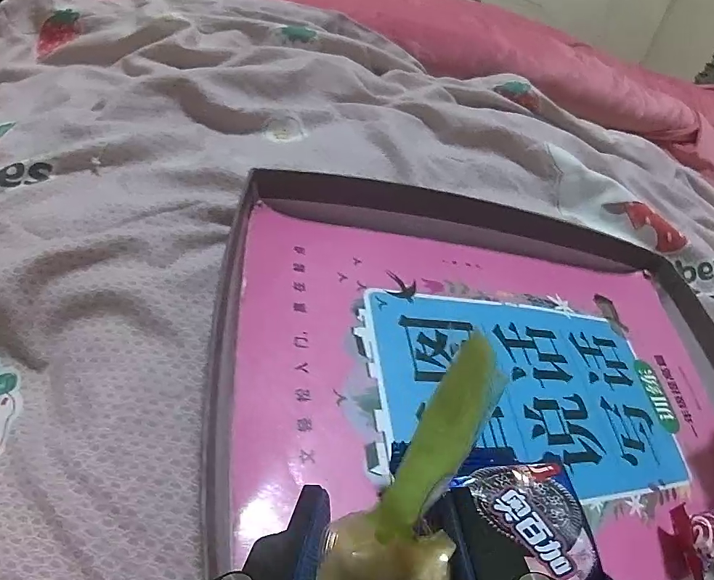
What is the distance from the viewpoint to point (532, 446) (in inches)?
6.69

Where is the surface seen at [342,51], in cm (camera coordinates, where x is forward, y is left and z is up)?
(45.2, 2.0, 27.0)

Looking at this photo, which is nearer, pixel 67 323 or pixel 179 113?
pixel 67 323

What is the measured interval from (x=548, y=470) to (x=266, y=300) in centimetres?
13.3

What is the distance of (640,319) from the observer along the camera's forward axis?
0.263 m

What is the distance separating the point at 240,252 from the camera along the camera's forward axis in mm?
196

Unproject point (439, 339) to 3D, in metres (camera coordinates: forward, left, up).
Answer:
(0.204, -0.038, -0.022)

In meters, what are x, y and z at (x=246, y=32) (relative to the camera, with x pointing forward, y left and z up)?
(0.421, 0.121, 0.286)

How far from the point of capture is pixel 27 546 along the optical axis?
9.6cm

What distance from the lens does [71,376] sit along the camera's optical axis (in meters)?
0.152

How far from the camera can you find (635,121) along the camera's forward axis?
0.700 metres

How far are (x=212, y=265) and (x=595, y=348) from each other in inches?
8.26

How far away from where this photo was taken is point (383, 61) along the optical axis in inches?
18.74

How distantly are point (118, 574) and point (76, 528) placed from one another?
0.021 m

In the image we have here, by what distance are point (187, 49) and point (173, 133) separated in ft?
0.540

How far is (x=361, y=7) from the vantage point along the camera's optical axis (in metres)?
0.531

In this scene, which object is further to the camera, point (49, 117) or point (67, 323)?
point (49, 117)

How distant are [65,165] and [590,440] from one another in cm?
32.5

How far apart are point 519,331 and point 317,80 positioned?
0.957 ft

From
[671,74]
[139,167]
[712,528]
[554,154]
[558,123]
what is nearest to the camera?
[712,528]

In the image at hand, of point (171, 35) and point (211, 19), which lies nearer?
point (171, 35)

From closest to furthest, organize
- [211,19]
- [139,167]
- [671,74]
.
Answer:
[139,167] < [211,19] < [671,74]

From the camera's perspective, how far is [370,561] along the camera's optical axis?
8.3cm
